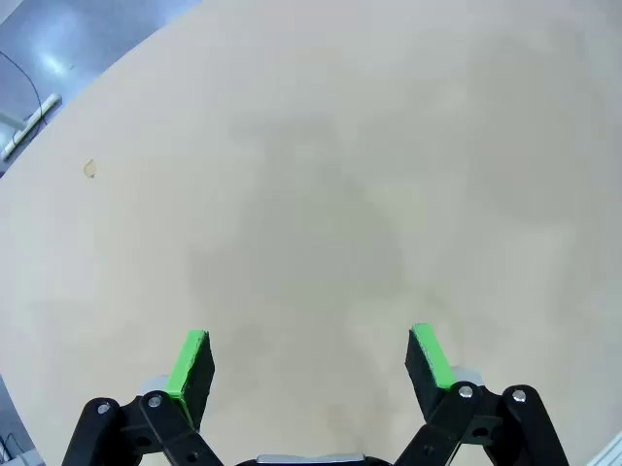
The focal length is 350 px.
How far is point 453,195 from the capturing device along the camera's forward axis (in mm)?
251

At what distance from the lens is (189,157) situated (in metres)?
0.28

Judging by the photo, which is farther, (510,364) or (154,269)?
(154,269)

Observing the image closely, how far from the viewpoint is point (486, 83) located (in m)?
0.26

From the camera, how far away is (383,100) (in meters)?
0.27

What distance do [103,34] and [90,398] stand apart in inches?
74.80

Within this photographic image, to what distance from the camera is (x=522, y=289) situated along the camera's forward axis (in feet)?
0.78

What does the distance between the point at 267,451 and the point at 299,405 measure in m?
0.05

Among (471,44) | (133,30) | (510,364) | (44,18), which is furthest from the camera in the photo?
(44,18)

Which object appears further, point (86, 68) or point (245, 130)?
point (86, 68)

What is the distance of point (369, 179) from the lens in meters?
0.26

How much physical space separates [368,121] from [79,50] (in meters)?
1.97

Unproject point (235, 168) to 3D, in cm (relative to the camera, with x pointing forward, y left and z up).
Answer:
(27.1, 5.9, 5.6)

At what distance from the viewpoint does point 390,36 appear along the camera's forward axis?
27.2 cm

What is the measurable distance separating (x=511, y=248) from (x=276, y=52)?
255 millimetres

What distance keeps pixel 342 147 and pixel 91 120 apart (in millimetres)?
254

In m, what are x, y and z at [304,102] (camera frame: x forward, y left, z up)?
(0.272, 0.004, 0.111)

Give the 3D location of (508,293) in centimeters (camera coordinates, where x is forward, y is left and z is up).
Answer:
(23.7, -15.1, -4.1)

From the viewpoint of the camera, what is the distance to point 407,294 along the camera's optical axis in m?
0.25

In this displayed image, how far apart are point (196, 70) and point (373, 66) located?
159mm

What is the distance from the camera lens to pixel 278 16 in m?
0.29

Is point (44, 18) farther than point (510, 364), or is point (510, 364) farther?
point (44, 18)

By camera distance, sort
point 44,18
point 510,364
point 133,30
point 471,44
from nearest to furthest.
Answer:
point 510,364, point 471,44, point 133,30, point 44,18
